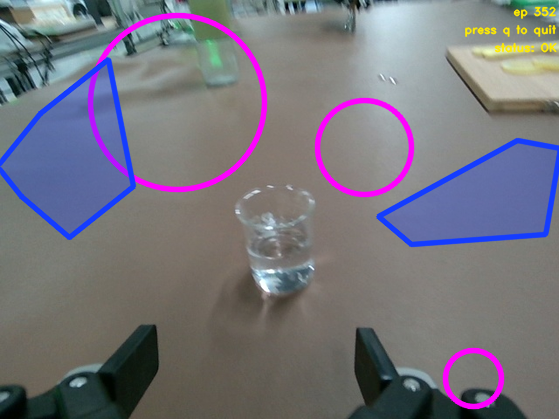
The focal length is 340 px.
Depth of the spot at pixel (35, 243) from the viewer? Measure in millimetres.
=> 300
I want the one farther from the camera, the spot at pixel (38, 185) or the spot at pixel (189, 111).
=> spot at pixel (189, 111)
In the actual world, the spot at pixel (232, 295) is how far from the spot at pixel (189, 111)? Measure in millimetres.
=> 412
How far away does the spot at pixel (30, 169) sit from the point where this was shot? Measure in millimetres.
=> 429
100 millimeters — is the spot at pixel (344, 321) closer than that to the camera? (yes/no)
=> no
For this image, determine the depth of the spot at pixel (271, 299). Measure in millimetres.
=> 227
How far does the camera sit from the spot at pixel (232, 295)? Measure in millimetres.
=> 233
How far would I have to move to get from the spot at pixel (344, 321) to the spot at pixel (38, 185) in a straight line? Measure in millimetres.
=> 384
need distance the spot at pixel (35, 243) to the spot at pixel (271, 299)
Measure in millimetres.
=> 228
